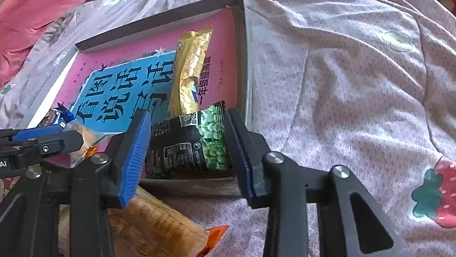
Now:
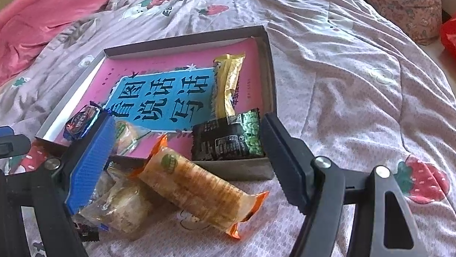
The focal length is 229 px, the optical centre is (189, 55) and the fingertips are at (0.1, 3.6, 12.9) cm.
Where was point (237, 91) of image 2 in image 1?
[207, 77]
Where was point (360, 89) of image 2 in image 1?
[369, 61]
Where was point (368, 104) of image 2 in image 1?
[382, 82]
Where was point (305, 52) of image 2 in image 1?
[293, 18]
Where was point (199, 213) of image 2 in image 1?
[139, 246]
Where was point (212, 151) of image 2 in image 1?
[161, 164]
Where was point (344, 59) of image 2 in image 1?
[344, 22]
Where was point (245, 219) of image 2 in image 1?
out of view
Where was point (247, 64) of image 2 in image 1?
[219, 40]
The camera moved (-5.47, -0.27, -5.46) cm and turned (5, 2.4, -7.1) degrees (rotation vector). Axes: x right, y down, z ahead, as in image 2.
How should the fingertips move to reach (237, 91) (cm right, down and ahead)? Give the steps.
Same point in image 1: (207, 77)
Lens distortion: small
Corrected for the turn = (207, 77) rotated by (-5, -2.4, 7.1) degrees = (193, 99)
Parallax in x = 193 - 237 = -44 px
Pixels from centre = 193 - 189 = 4 px
Depth = (focal length * move right - pixels from centre * move ahead) / parallax = (229 * (-5.47) - 4 * (-5.46)) / (-44) = (-1252.63 - (-21.84)) / (-44) = -1230.79 / (-44) = 28.0 cm
Right of the camera ~ 6.1 cm
Down from the camera ~ 4.5 cm
Offset = (right, down, depth) - fingertips = (6.1, 4.5, 28.0) - (0.1, 3.6, 12.9) = (6.0, 0.9, 15.1) cm
If I closed now, would that point be between the fingertips? no
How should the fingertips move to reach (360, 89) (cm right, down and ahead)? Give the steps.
Same point in image 1: (369, 61)
Lens distortion: too large to triangulate
Depth ~ 20.0 cm
Right of the camera ~ 19.2 cm
Down from the camera ~ 3.8 cm
Offset = (right, down, depth) - fingertips = (19.2, 3.8, 20.0) - (0.1, 3.6, 12.9) = (19.1, 0.2, 7.1) cm
If I closed now, would that point be between the fingertips? no
